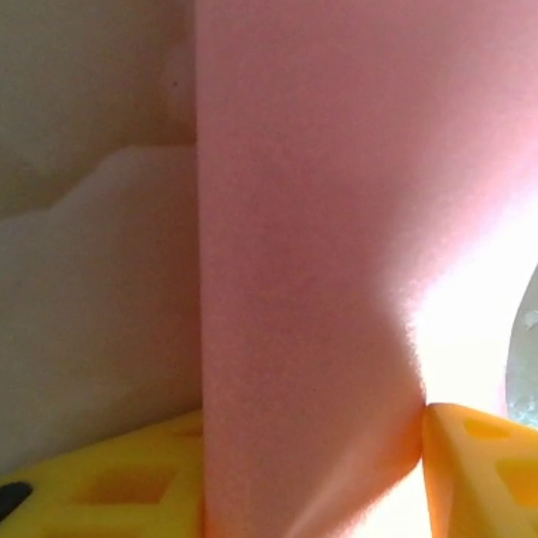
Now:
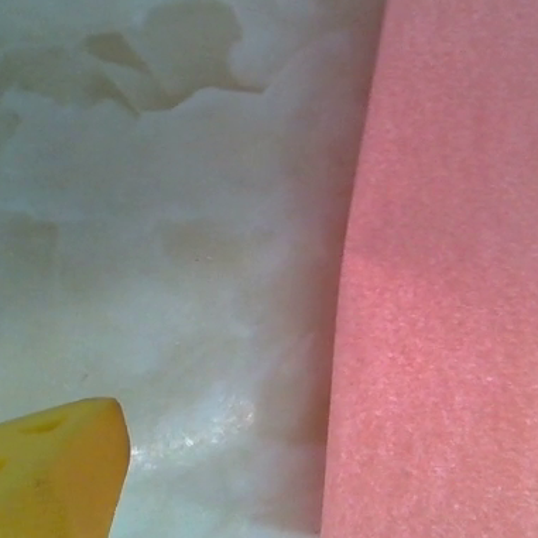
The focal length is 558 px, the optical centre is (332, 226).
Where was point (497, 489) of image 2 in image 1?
out of view
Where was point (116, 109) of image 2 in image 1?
out of view
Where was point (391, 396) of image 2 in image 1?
out of view
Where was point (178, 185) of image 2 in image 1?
[85, 345]
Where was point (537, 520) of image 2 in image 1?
out of view
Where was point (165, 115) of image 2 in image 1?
[42, 219]
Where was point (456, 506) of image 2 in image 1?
out of view
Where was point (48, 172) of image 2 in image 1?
out of view
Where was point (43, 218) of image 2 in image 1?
out of view
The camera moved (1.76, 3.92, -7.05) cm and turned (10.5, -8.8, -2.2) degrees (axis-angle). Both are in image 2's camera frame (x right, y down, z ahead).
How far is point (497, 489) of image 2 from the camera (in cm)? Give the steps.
In image 1: out of view, so can't triangulate
Depth ≈ 16.8 cm
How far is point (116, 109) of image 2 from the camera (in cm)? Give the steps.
In image 1: out of view, so can't triangulate
Depth ≈ 13.6 cm
